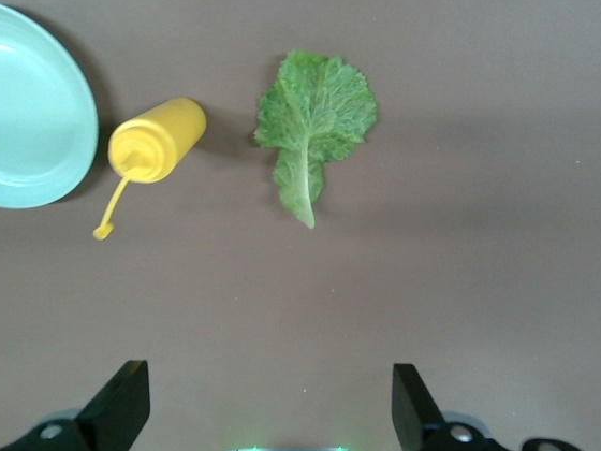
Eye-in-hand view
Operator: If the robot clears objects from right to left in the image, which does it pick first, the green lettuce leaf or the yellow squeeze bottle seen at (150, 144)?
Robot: The green lettuce leaf.
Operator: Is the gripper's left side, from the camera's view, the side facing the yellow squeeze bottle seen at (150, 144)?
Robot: Yes.
